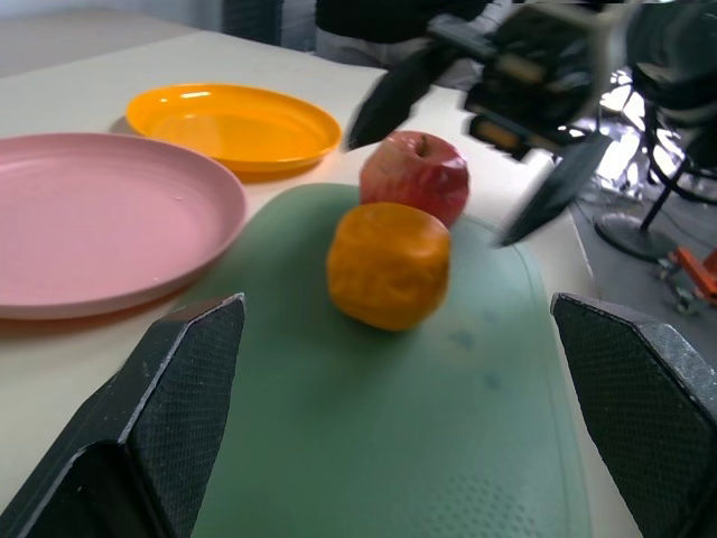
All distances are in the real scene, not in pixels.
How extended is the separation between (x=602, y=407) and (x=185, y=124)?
42.9cm

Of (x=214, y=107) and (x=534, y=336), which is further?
(x=214, y=107)

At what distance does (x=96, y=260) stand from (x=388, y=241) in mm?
165

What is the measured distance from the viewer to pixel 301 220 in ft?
1.06

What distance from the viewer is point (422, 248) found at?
0.22 meters

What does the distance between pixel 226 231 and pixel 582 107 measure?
0.678 ft

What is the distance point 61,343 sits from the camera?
0.20 metres

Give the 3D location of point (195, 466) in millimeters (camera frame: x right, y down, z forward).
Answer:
(-27, 32, 71)

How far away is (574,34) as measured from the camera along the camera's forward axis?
185 mm

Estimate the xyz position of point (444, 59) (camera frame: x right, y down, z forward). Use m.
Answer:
(0.042, -0.104, 0.216)

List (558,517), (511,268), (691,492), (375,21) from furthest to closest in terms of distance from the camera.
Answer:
1. (375,21)
2. (511,268)
3. (558,517)
4. (691,492)

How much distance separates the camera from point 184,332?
0.07 metres

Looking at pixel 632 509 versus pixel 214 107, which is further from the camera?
pixel 214 107

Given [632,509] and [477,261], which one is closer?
[632,509]

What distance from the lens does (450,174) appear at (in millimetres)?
284

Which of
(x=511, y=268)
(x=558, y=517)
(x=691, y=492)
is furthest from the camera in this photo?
(x=511, y=268)

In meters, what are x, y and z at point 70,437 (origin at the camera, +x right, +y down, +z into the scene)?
(-0.037, 0.021, 0.056)

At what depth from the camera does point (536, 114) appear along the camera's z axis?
213 mm

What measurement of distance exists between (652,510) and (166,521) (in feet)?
0.24

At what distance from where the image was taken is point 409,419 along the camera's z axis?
202 millimetres

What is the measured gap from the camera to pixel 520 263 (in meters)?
0.33

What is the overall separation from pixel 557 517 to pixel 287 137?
38.3 cm

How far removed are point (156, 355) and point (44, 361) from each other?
0.556 ft
